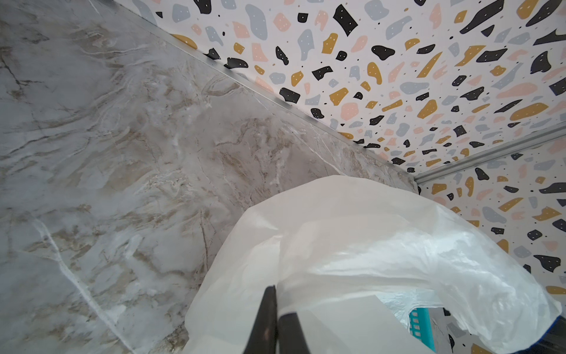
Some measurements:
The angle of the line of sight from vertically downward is 40°.
